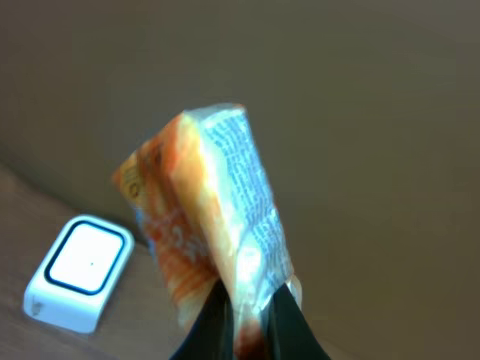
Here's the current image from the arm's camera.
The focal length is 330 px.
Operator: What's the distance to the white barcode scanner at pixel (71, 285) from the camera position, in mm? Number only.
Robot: 399
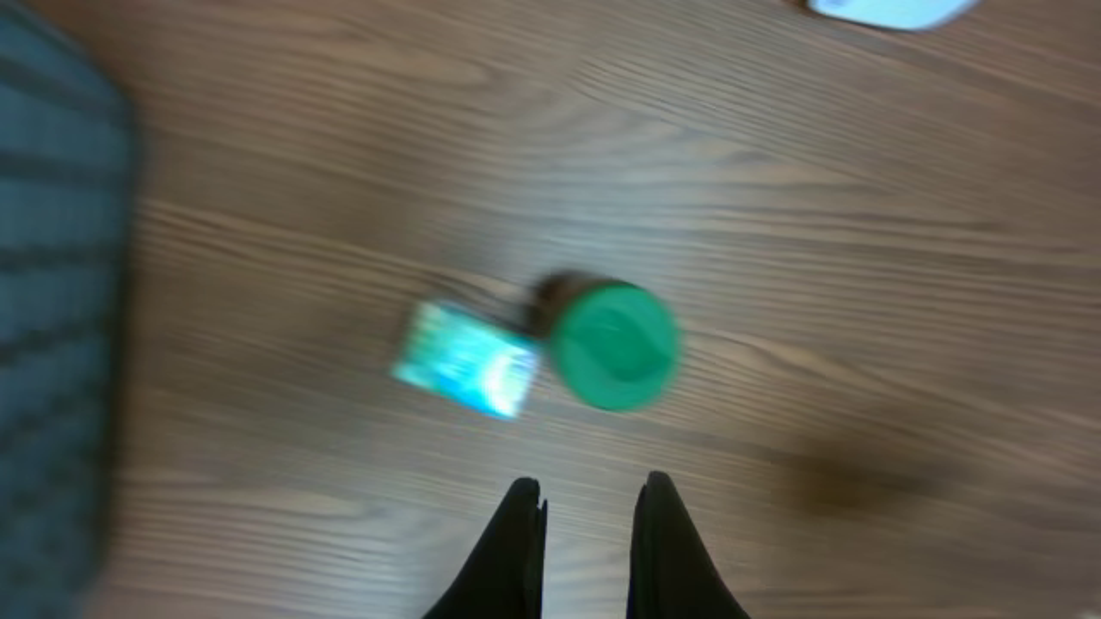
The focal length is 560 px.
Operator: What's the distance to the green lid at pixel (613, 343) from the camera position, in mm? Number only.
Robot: 279
